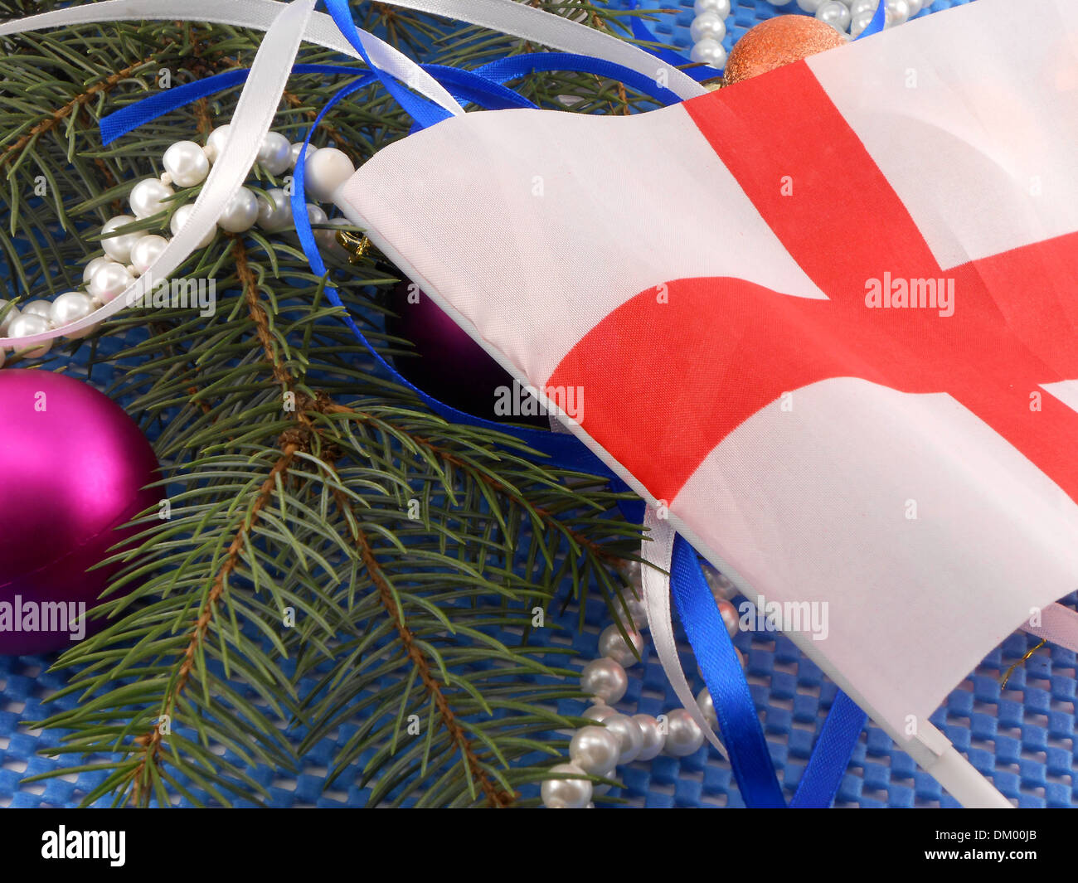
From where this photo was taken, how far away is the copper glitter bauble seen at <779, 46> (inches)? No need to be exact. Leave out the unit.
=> 14
